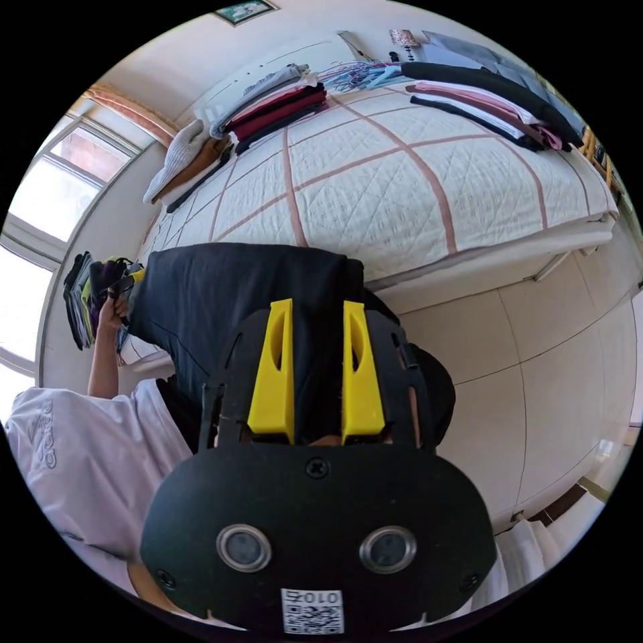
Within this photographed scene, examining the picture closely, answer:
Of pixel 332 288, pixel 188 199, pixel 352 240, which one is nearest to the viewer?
pixel 332 288

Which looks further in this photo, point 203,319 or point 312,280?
point 203,319

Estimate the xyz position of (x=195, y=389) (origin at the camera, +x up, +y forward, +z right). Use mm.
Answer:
(-97, 243, -196)

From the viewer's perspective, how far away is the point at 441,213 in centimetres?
16.8

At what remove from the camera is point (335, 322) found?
0.16m

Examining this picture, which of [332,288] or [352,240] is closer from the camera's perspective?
[332,288]

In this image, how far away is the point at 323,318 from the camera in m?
0.16

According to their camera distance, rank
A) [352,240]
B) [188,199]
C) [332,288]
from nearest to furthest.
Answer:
[332,288] < [352,240] < [188,199]

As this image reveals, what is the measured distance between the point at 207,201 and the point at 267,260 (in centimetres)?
39.7

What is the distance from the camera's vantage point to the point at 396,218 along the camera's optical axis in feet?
0.61

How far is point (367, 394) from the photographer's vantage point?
2.67 inches

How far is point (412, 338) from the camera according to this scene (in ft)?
2.09

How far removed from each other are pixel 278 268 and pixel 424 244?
176 mm

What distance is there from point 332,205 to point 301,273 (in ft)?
0.35

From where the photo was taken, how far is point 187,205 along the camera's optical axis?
468 millimetres

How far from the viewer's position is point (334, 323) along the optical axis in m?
0.16

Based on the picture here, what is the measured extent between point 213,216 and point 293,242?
0.798 ft

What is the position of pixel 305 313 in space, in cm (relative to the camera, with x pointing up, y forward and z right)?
(1.1, 15.6, -1.4)

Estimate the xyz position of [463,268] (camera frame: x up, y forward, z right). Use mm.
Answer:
(83, 218, 204)

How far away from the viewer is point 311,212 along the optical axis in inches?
8.31

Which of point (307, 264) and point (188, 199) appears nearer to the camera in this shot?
point (307, 264)

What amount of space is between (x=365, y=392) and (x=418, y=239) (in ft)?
0.68

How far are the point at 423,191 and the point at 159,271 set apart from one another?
1.451 ft
